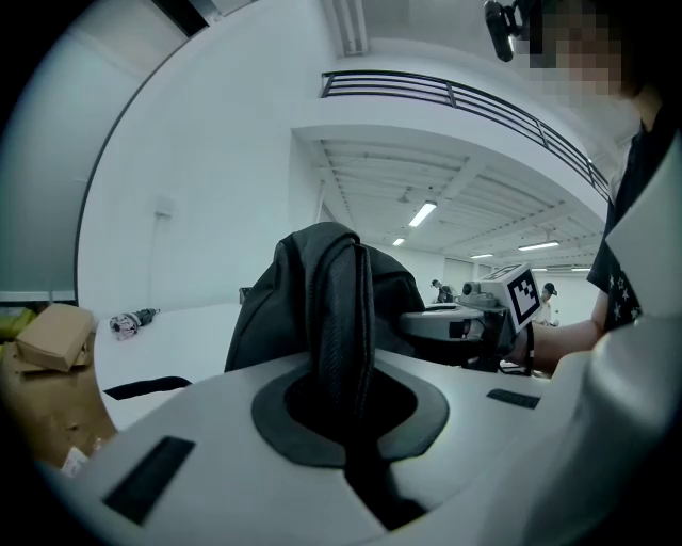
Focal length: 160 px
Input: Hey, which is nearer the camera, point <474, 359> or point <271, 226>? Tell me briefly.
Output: Depth-wise, of point <474, 359> and point <271, 226>, the nearer is point <474, 359>.
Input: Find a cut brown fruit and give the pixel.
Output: This photo doesn't show any cut brown fruit.
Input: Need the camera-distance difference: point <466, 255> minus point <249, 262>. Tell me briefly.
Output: Relative to point <249, 262>, point <466, 255> is further back by 3.73m.
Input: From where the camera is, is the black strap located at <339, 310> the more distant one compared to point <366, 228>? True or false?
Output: False.
